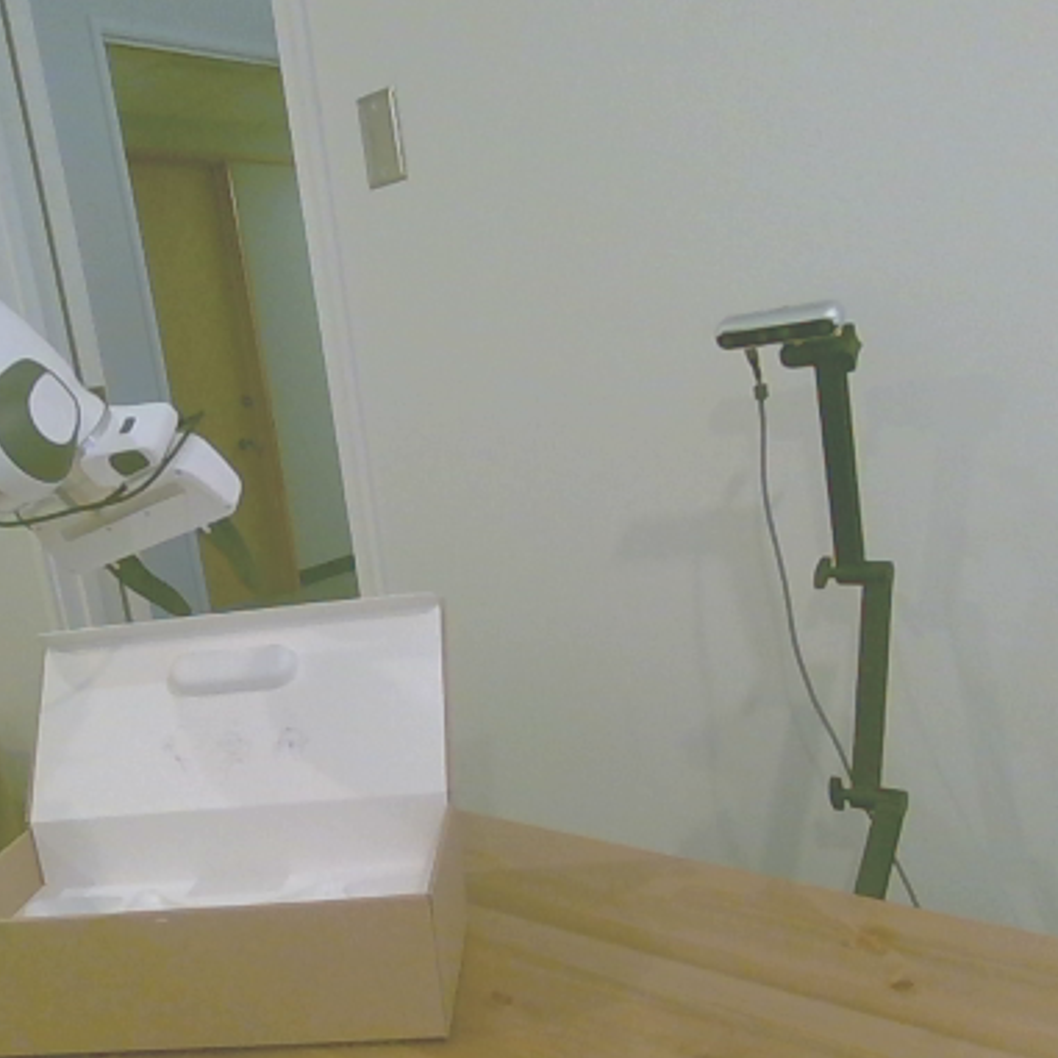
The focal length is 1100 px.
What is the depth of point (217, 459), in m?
0.947
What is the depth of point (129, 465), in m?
0.910
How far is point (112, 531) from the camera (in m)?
0.988
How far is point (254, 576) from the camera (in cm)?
103.5
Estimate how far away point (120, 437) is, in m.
0.913
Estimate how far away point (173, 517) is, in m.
0.969
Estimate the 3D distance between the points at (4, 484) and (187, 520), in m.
0.192
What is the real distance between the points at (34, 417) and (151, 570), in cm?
26.4
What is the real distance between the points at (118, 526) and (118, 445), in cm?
9.9
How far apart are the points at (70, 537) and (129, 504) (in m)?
0.078
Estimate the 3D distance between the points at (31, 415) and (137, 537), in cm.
20.6
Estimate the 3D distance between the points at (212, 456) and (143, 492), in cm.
7.0
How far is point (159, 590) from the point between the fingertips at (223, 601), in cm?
6.1
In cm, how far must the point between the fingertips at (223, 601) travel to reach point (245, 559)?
6.5
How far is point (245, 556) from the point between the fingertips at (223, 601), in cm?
6.6
